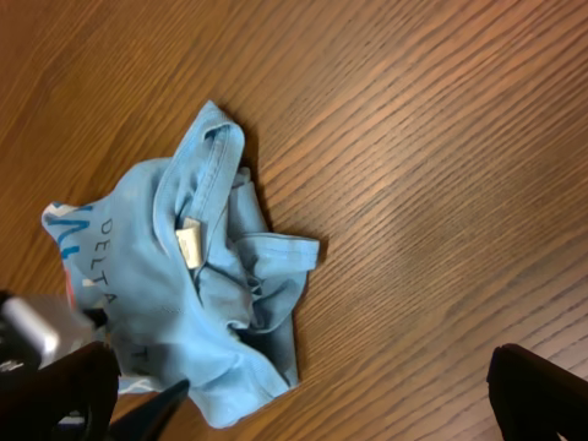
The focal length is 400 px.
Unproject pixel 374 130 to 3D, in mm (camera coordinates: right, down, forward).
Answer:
(57, -64, 279)

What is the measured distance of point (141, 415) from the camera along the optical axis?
0.243 metres

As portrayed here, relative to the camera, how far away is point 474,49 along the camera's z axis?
0.250 metres

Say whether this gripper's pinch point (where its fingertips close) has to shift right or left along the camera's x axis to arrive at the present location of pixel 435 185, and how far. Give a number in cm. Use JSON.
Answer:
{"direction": "right", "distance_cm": 9.5}

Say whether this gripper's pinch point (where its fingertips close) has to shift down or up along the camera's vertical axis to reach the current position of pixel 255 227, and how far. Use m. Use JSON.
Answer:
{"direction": "up", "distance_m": 0.029}

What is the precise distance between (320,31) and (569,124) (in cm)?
17.5

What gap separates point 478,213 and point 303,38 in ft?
0.577

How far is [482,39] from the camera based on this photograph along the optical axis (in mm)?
248

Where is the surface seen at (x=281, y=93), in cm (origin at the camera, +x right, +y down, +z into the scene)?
(-1.0, -9.6, 30.2)

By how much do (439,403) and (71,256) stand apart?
31.2 centimetres

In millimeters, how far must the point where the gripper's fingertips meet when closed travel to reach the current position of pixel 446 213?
206

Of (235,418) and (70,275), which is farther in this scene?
(70,275)

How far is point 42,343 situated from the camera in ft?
0.669

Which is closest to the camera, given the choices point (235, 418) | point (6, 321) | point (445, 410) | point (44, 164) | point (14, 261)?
point (6, 321)

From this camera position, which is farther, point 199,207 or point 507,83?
point 199,207

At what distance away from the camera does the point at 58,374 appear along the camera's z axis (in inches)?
2.96

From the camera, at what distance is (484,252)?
0.263m

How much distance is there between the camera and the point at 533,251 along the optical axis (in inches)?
9.92

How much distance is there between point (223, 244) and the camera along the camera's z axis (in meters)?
0.290

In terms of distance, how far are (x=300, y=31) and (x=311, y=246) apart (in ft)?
0.521

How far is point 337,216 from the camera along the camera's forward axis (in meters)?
0.297

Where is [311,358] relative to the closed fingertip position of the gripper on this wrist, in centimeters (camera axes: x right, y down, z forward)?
(1.3, 7.6, 22.5)

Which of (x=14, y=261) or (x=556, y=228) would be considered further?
(x=14, y=261)

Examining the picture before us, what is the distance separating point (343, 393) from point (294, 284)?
3.77 inches

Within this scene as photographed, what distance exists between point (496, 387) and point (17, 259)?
48.8 centimetres

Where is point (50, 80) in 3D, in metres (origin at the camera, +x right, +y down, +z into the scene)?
(-0.235, -0.136, 0.386)

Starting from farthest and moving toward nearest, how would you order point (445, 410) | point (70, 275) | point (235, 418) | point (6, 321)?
point (70, 275) → point (235, 418) → point (445, 410) → point (6, 321)
